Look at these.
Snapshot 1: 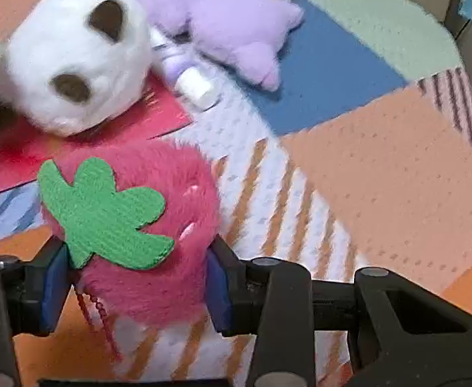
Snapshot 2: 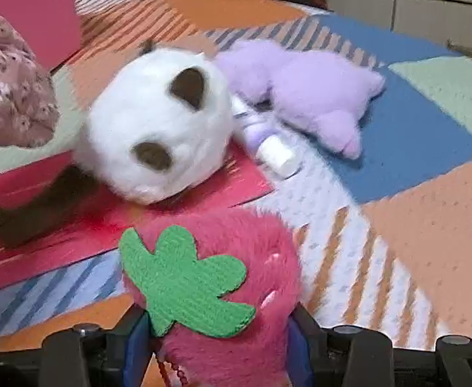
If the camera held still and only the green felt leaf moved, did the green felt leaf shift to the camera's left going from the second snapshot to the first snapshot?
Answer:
Yes.
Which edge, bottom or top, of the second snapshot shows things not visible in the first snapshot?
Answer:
Top.
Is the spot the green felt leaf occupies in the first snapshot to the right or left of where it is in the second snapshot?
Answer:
Left.
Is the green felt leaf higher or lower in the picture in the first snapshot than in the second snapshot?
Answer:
Higher.
